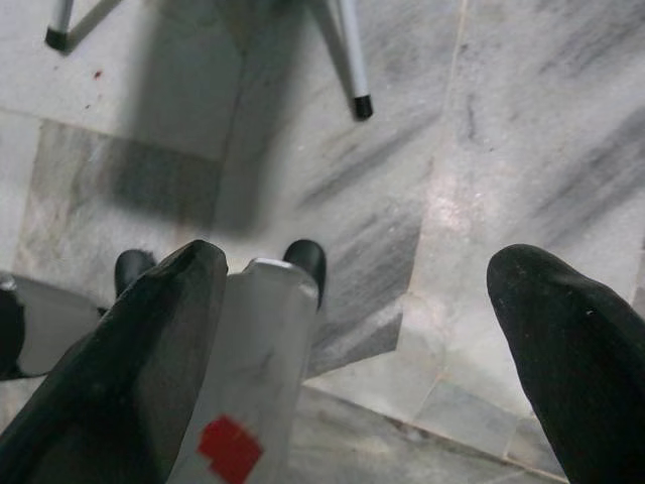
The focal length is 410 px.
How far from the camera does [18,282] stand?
1.327 ft

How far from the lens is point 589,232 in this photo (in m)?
0.61

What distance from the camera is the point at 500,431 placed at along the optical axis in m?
0.63

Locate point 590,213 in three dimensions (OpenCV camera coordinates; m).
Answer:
(0.407, -0.035, 0.614)

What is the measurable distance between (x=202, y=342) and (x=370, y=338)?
22.69 inches

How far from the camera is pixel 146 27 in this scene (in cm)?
64.0

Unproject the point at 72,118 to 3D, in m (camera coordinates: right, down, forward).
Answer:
(-0.396, -0.188, 0.653)

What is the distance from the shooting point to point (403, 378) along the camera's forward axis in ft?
2.09

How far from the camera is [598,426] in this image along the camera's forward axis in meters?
0.07

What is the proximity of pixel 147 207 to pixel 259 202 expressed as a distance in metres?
0.18

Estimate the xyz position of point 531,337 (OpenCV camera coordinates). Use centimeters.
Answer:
(4.3, 2.0, 8.3)

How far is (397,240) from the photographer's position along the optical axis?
630 mm

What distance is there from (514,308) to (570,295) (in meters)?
0.02

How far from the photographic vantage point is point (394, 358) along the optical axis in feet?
2.09

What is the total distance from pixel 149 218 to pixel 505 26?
617 mm

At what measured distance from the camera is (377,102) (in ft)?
2.04

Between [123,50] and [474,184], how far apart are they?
58.4 centimetres

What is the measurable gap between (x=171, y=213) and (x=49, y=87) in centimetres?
28.4
